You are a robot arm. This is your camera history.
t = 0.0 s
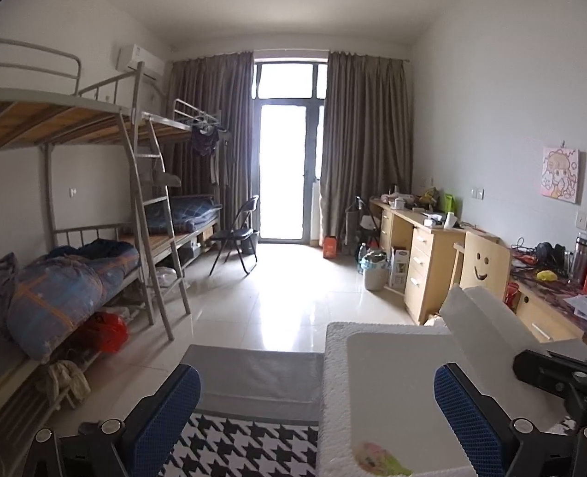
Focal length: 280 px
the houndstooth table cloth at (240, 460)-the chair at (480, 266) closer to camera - the houndstooth table cloth
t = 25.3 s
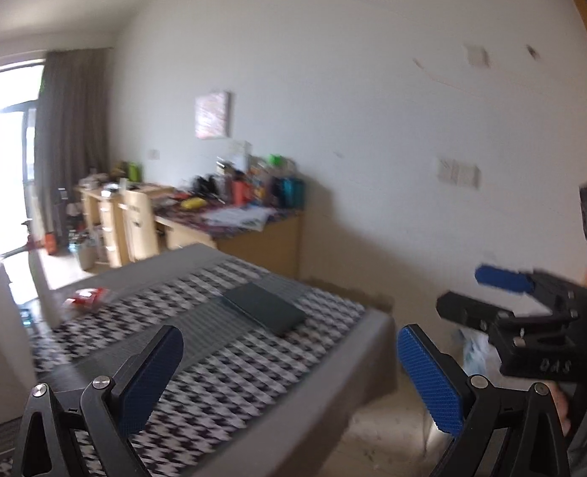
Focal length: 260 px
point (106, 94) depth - 253.0 cm
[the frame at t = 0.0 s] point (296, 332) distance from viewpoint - 182.0 cm
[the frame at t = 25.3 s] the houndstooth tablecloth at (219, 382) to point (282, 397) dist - 8.1 cm
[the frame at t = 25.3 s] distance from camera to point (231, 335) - 37.7 cm
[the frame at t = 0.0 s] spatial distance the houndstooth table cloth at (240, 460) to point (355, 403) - 15.3 cm
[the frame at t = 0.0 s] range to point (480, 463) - 5.2 cm
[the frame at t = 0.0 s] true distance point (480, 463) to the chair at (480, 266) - 125.2 cm
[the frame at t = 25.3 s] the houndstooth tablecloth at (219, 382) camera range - 28.3 cm
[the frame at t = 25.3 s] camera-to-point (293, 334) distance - 39.3 cm
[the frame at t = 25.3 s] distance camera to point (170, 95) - 173.3 cm
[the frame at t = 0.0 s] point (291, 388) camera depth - 37.1 cm
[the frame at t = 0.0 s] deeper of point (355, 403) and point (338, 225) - point (338, 225)
